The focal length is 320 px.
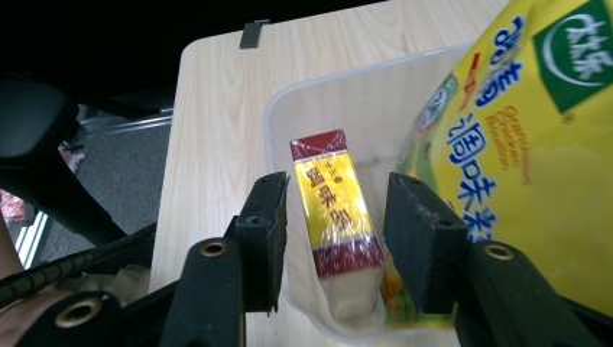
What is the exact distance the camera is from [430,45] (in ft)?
1.068

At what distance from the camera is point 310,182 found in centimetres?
11.9

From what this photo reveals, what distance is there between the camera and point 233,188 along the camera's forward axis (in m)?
0.274

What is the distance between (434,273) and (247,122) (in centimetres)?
26.3

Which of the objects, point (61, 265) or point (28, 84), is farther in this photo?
point (28, 84)

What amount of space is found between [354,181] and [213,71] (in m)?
0.291

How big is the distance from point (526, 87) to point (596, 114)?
23 millimetres

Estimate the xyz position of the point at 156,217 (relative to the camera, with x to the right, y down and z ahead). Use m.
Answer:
(-0.484, 0.143, 1.016)

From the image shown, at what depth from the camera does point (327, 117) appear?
22.2 cm

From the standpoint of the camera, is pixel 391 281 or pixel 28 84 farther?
pixel 28 84

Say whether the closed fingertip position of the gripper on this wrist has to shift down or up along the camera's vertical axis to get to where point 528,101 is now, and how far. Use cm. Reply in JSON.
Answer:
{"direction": "up", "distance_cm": 2.9}

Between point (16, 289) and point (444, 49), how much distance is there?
0.275m

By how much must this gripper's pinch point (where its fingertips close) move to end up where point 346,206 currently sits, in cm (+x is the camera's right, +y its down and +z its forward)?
(0.6, 0.5, 0.0)

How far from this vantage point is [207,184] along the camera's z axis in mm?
280

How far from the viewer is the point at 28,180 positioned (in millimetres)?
325

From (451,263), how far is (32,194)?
0.442 meters

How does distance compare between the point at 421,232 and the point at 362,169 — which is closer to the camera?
the point at 421,232

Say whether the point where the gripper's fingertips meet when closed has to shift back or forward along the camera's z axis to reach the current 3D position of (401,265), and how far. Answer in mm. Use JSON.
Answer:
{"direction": "back", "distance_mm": 23}

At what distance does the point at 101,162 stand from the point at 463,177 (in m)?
1.322

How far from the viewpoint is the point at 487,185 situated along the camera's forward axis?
113 millimetres

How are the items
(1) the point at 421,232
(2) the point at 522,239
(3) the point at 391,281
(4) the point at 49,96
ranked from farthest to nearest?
1. (4) the point at 49,96
2. (3) the point at 391,281
3. (2) the point at 522,239
4. (1) the point at 421,232

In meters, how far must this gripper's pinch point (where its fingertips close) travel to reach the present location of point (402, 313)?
0.091

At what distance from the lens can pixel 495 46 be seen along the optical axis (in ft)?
0.391

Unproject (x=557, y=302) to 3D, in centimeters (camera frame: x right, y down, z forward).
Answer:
(4.3, 2.2, 5.3)

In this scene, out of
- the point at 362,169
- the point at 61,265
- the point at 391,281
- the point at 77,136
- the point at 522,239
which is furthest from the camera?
the point at 77,136

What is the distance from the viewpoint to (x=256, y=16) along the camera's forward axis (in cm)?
84.4

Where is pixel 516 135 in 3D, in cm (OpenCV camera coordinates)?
(6.9, -1.3, 10.2)
